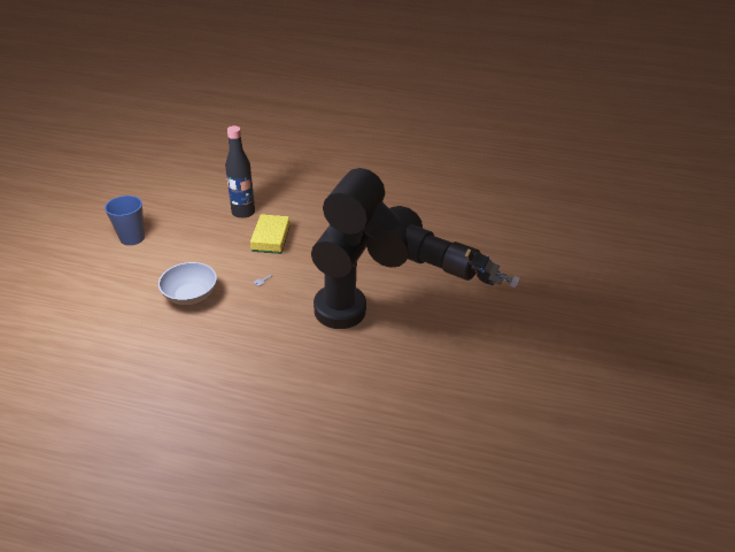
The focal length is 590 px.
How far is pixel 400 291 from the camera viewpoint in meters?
1.314

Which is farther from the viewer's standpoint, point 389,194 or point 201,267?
point 389,194

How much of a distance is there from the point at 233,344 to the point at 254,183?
59.7cm

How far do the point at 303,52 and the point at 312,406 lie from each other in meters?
1.734

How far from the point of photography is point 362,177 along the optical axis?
1.045 metres

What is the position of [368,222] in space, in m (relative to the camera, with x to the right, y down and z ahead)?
(0.001, -0.094, 1.044)

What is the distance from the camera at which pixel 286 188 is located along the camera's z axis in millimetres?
1614

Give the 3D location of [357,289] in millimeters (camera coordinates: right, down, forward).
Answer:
(-21, 28, 1262)

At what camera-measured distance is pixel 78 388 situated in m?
1.080

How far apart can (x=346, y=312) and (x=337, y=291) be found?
0.056 meters

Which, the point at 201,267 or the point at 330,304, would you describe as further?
the point at 201,267

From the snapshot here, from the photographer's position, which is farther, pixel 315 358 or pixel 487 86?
pixel 487 86

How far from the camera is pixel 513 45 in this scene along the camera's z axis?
8.300ft

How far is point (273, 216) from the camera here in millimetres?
1456

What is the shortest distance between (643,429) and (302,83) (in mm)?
1629

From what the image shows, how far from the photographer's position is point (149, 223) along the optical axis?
146.7 cm

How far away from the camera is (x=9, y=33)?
2.397m

